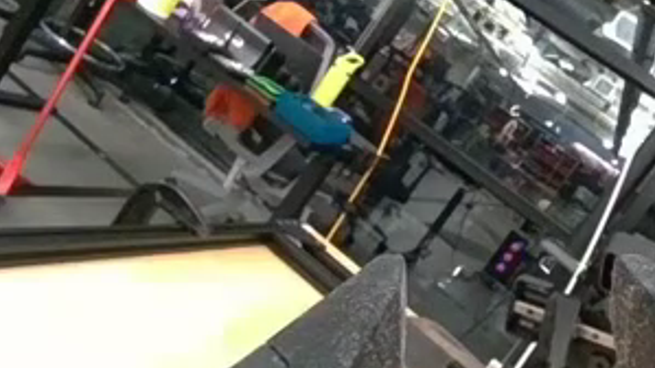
**Question:** Which has the larger distance to the camera, the spot at [601, 77] or the spot at [5, 191]?
**Answer:** The spot at [601, 77].

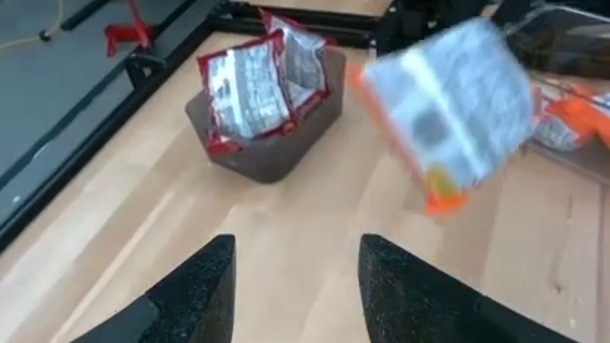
**Question:** Which has the larger distance to the camera, the spot at [117, 219] or the spot at [79, 110]?
**Answer:** The spot at [79, 110].

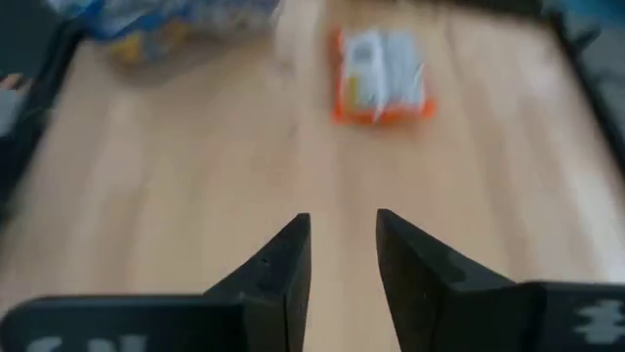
**Question:** Which has the larger distance to the camera, the spot at [62, 302] or the spot at [551, 231]?
**Answer:** The spot at [551, 231].

